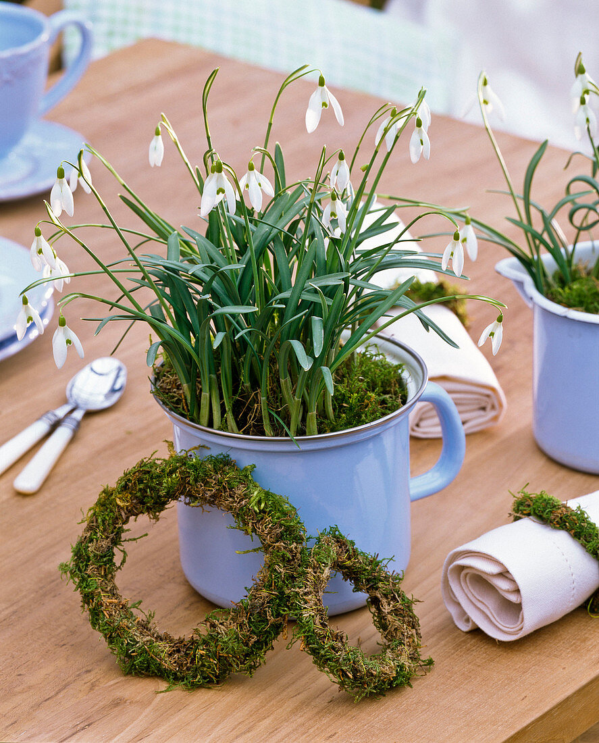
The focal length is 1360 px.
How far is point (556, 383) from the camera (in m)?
0.723
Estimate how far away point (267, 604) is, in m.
0.596
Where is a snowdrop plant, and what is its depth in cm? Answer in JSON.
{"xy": [263, 269], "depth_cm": 61.8}
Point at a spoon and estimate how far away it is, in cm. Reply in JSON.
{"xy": [82, 400], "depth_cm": 81.3}
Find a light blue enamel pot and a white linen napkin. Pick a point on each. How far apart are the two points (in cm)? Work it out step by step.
Light blue enamel pot: pixel (323, 489), depth ≈ 61.4 cm
White linen napkin: pixel (442, 357), depth ≈ 78.8 cm
Difference in the image plane ≈ 9.4 cm
Depth difference = 78.8 - 61.4 = 17.4 cm
Distance = √(difference in the image plane² + depth difference²) = √(9.4² + 17.4²) = 19.8 cm
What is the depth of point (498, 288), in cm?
93.9
